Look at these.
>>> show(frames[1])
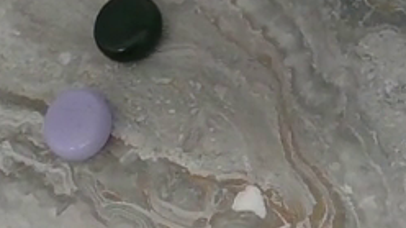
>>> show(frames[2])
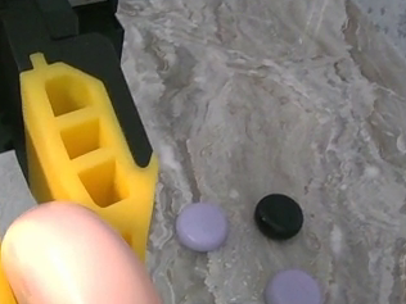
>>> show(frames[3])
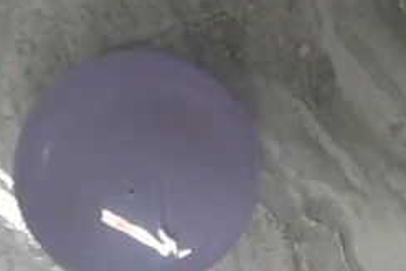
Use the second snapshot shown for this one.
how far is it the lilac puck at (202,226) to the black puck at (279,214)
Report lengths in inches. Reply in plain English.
The estimated distance from the black puck at (279,214) to the lilac puck at (202,226) is 3.1in.
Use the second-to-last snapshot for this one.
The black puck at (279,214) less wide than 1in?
No
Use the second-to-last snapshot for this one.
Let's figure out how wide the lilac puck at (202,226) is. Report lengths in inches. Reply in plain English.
The estimated width of the lilac puck at (202,226) is 1.9in.
